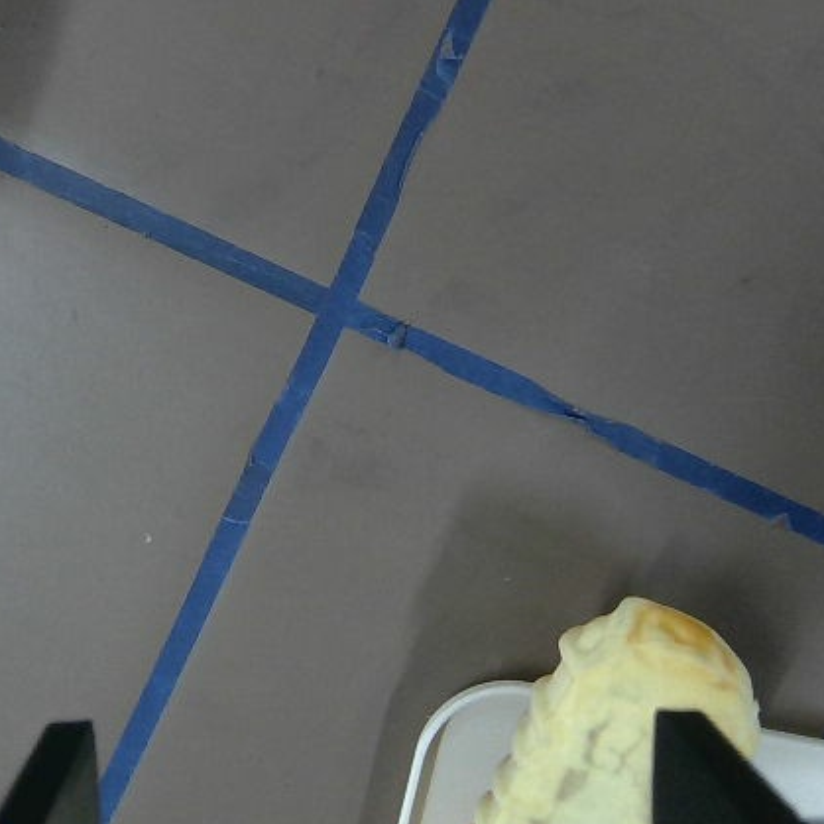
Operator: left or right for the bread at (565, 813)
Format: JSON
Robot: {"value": "right"}
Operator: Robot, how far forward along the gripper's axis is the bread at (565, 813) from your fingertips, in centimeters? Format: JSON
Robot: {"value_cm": 12.0}
